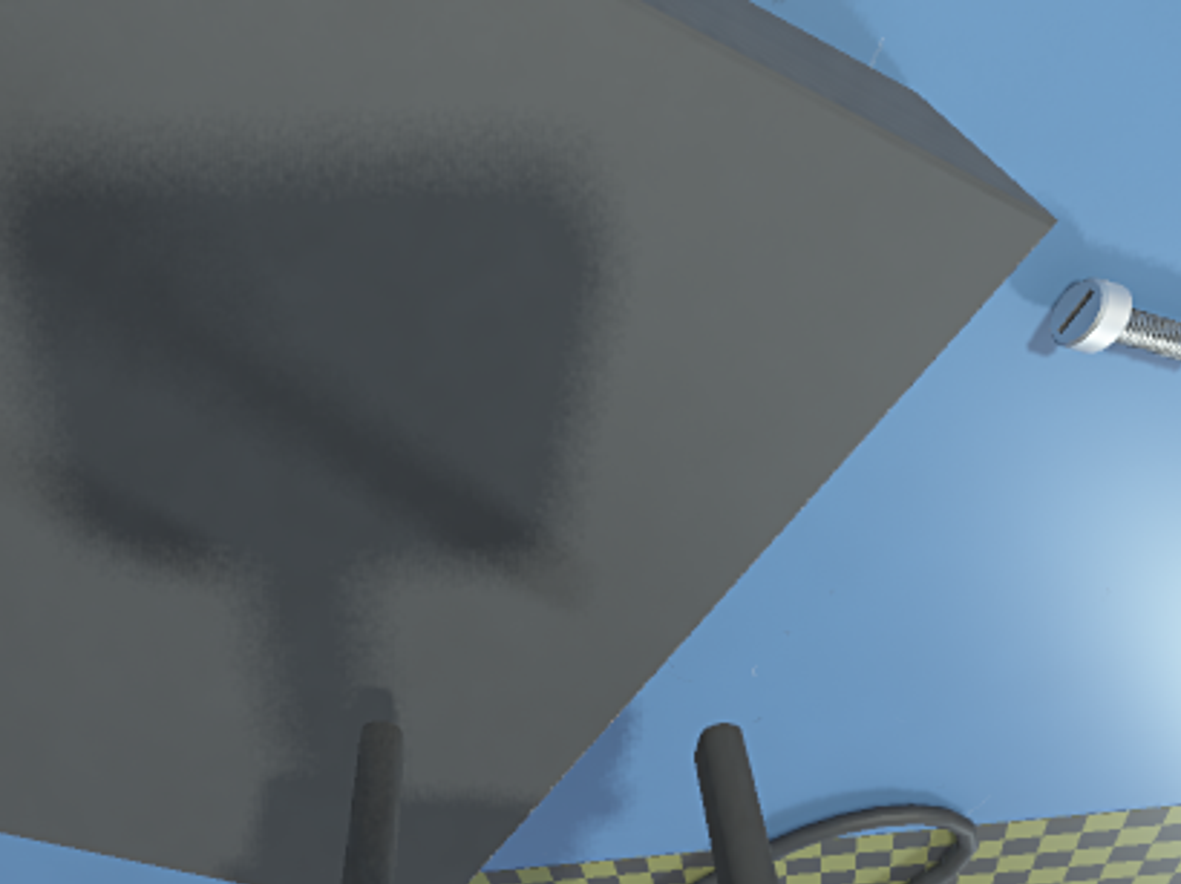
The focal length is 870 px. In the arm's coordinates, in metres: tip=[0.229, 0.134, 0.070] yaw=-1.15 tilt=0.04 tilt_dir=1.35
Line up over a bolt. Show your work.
Bolt: at (1113, 318)
Going straight down, the gripper lands at: (548, 666)
Error right in the image ~ 0.088 m
Error up in the image ~ 0.046 m
Image right, in the arm's axes = (cos(yaw), sin(yaw)) = (cos(-1.15), sin(-1.15)) = (0.408, -0.913)
Image up, in the arm's axes = (-sin(yaw), cos(yaw)) = (0.913, 0.408)
Move = error right * image right + error up * image up = 0.088 * (0.408, -0.913) + 0.046 * (0.913, 0.408) = (0.078, -0.062) m
Target = tip + move = (0.229, 0.134) + (0.078, -0.062) = (0.307, 0.072) m
Distance to move = sqrt(0.078**2 + (-0.062)**2) = 0.100 m
Lined up before the move (within 0.02 m)? 0.100 >= 0.02, so no
